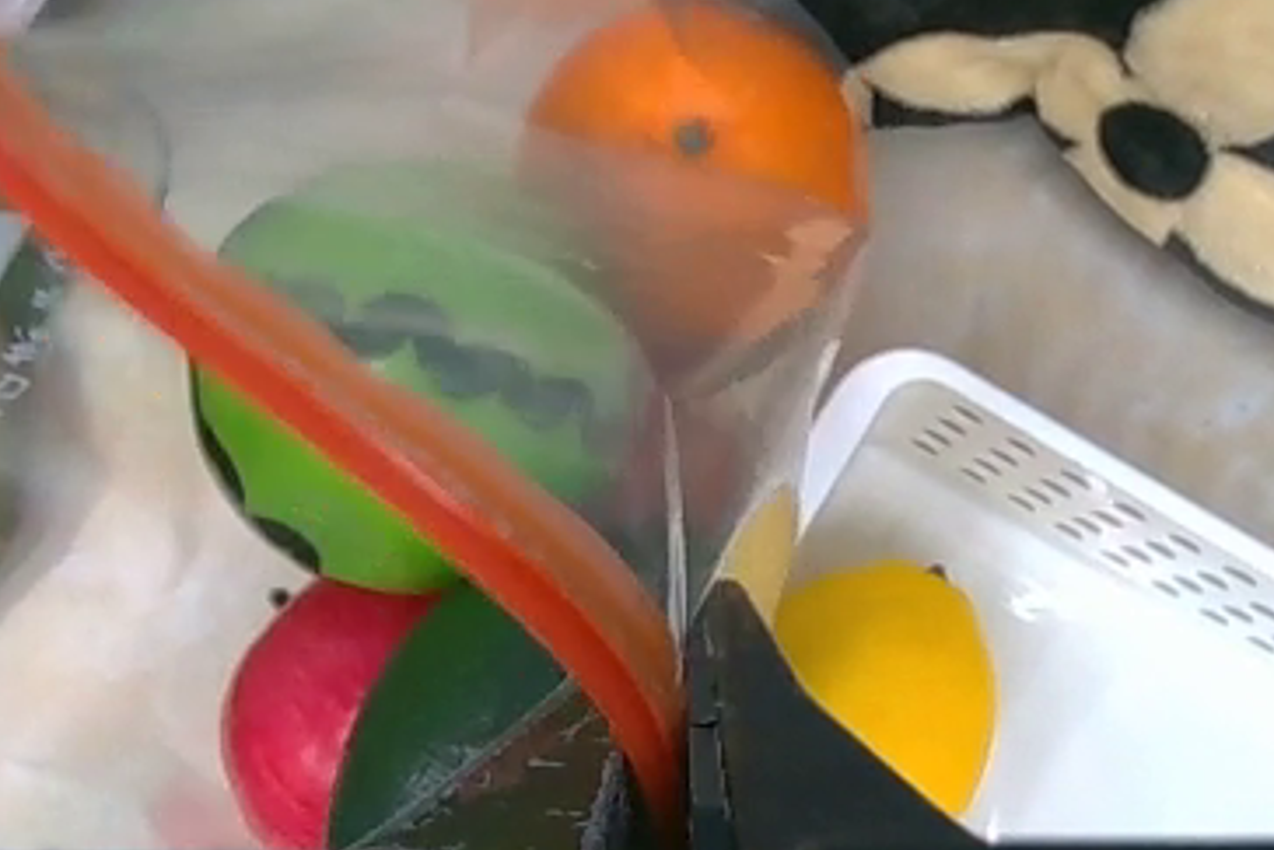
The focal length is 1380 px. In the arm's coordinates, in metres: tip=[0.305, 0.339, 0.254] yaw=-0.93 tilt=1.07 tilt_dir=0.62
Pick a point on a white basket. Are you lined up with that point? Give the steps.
White basket: at (1198, 687)
Spot straight below the gripper: (661, 641)
Gap right in the picture ≈ 0.151 m
Gap up in the picture ≈ -0.012 m
Picture right, in the arm's axes = (cos(yaw), sin(yaw)) = (cos(-0.93), sin(-0.93)) = (0.598, -0.802)
Picture up, in the arm's axes = (-sin(yaw), cos(yaw)) = (0.802, 0.598)
Move = gap right * picture right + gap up * picture up = 0.151 * (0.598, -0.802) + (-0.012) * (0.802, 0.598) = (0.081, -0.128) m
Goal = tip + move = (0.305, 0.339) + (0.081, -0.128) = (0.386, 0.211) m
Distance to move = sqrt(0.081^2 + (-0.128)^2) = 0.151 m
Lined up (within 0.02 m)? 0.151 >= 0.02, so no
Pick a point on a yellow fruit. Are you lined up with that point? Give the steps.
Yellow fruit: at (880, 638)
Spot straight below the gripper: (661, 641)
Gap right in the picture ≈ 0.051 m
Gap up in the picture ≈ 0.000 m
Picture right, in the arm's axes = (cos(yaw), sin(yaw)) = (cos(-0.93), sin(-0.93)) = (0.598, -0.802)
Picture up, in the arm's axes = (-sin(yaw), cos(yaw)) = (0.802, 0.598)
Move = gap right * picture right + gap up * picture up = 0.051 * (0.598, -0.802) + 0.000 * (0.802, 0.598) = (0.030, -0.041) m
Goal = tip + move = (0.305, 0.339) + (0.030, -0.041) = (0.335, 0.298) m
Distance to move = sqrt(0.030^2 + (-0.041)^2) = 0.051 m
Lined up (within 0.02 m)? 0.051 >= 0.02, so no
